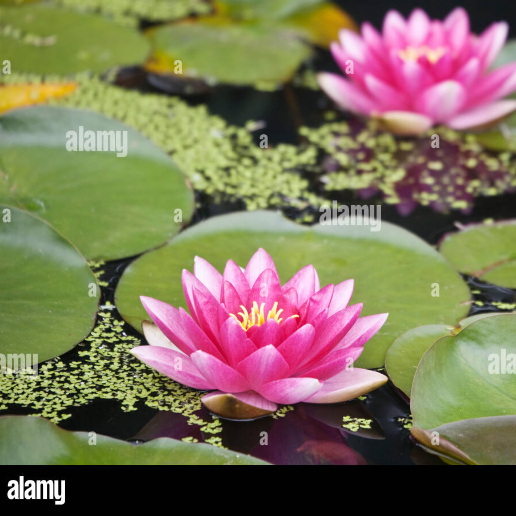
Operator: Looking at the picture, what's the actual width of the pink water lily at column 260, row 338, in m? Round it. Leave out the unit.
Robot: 0.10
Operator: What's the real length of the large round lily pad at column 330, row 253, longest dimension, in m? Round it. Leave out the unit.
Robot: 0.18
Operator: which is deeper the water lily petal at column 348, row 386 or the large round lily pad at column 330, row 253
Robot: large round lily pad
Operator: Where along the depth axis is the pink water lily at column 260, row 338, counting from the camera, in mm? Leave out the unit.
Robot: 494
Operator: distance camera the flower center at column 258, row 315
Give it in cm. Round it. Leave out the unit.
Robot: 51
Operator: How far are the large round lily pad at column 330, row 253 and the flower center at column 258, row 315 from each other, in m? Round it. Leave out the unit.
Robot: 0.10
